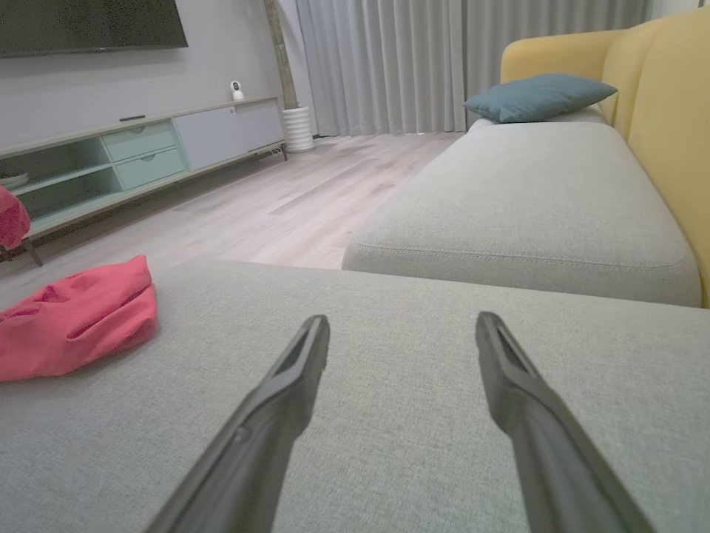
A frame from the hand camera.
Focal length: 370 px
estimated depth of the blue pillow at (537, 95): 1420 millimetres
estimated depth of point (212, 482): 60 millimetres
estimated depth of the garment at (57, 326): 351 millimetres
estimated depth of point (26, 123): 2024 millimetres
